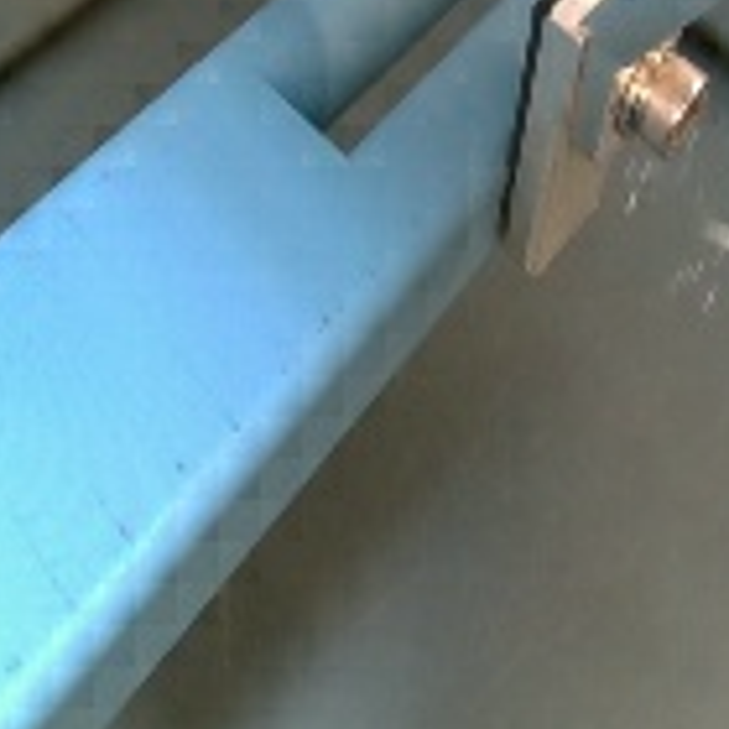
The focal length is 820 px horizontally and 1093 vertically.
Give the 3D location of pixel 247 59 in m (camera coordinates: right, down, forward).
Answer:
(-0.020, -0.040, 0.139)

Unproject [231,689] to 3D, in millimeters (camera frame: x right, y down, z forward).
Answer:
(-26, 47, 164)

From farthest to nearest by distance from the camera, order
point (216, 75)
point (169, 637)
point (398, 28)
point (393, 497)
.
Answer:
point (393, 497)
point (398, 28)
point (216, 75)
point (169, 637)

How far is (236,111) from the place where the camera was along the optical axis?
0.133 meters

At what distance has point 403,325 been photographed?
129 mm

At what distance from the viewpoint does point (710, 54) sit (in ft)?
0.741

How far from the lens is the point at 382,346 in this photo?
4.98 inches

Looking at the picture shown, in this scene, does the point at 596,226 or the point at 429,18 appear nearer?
the point at 429,18

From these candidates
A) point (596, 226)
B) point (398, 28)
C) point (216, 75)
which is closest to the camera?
point (216, 75)

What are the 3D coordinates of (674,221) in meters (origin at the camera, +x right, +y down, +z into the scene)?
(0.080, -0.028, 0.208)

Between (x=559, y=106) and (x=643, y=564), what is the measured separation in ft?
0.289

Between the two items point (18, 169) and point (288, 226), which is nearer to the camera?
point (288, 226)

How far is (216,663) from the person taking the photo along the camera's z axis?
166mm

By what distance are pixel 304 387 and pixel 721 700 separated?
0.100 metres

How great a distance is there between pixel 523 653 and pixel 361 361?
6.8cm

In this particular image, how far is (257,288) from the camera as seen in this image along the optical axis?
119 millimetres

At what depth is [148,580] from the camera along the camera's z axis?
10.2cm

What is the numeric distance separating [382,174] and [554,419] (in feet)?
0.249

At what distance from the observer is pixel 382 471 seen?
0.182 metres

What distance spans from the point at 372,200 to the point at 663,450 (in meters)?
0.092

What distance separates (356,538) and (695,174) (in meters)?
0.118

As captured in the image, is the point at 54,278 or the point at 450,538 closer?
the point at 54,278

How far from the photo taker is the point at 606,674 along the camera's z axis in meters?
0.164
